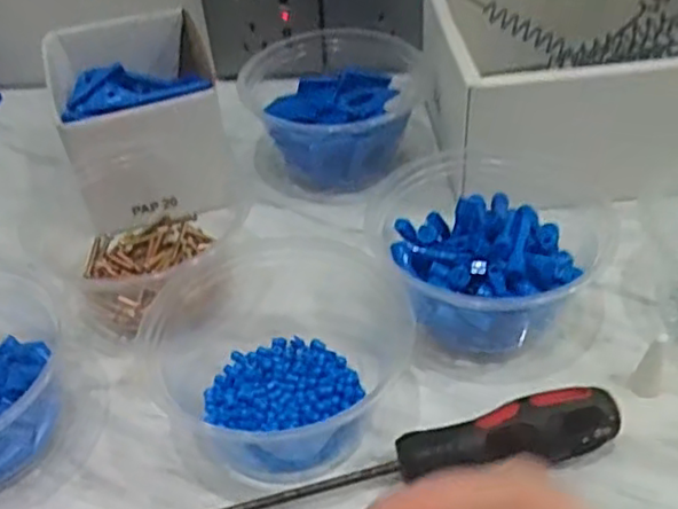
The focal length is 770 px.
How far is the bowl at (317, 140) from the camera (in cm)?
49.4
